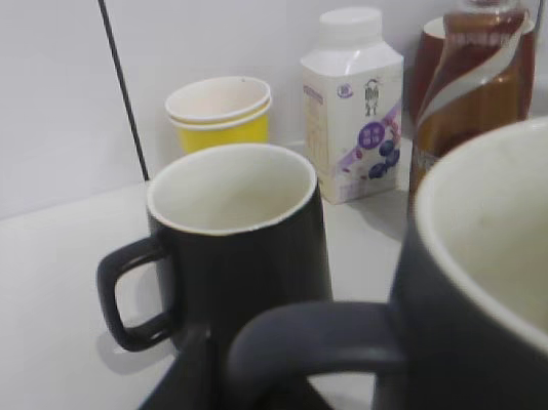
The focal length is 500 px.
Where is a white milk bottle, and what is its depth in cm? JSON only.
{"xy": [354, 104], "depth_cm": 33.1}
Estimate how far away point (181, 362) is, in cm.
9.8
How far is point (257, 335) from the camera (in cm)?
8.6
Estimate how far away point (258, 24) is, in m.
0.403
